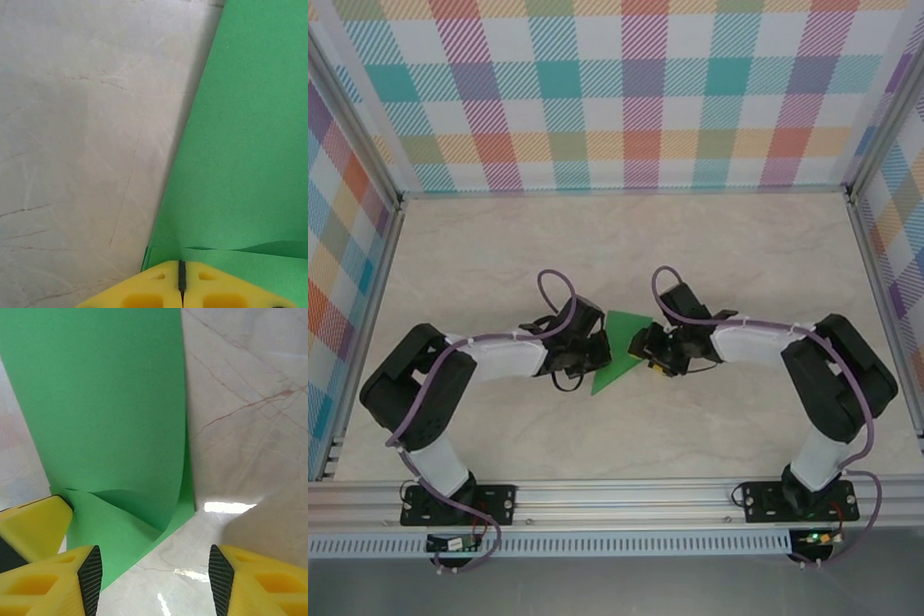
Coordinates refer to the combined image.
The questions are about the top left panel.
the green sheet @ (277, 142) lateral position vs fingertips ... Right 1.4 in
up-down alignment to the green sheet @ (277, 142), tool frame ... Up 1.4 in
